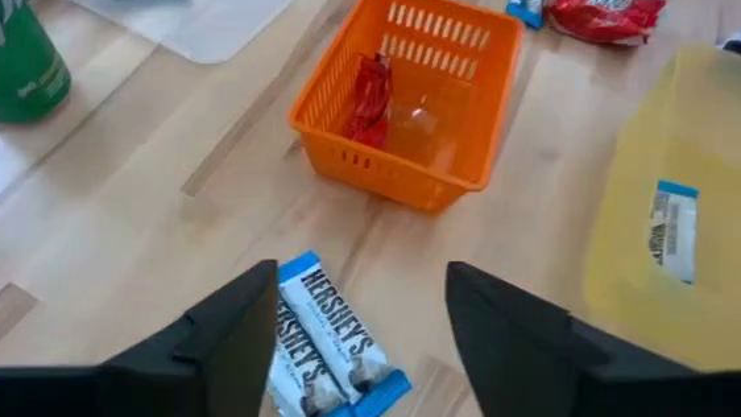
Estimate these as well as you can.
<question>For the TCP to reach the red wrapper at (x=604, y=15), what translation is needed in the TCP frame?
(A) 8.9 in left, 3.3 in up and 11.7 in forward (B) 8.9 in right, 3.3 in up and 11.7 in forward (C) 8.9 in right, 3.3 in down and 11.7 in forward (D) 8.9 in left, 3.3 in down and 11.7 in forward</question>
<answer>(B) 8.9 in right, 3.3 in up and 11.7 in forward</answer>
<question>In the eye-in-hand camera, how far vertically is the orange basket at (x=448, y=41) from the gripper's approach line?
(A) 2.4 in down (B) 2.4 in up</question>
<answer>(B) 2.4 in up</answer>
<question>Give me the depth of the orange basket.
(A) 12.5 in (B) 17.7 in</question>
<answer>(A) 12.5 in</answer>
<question>In order to align with the orange basket, should the arm translate left or right?
(A) right (B) left</question>
<answer>(A) right</answer>
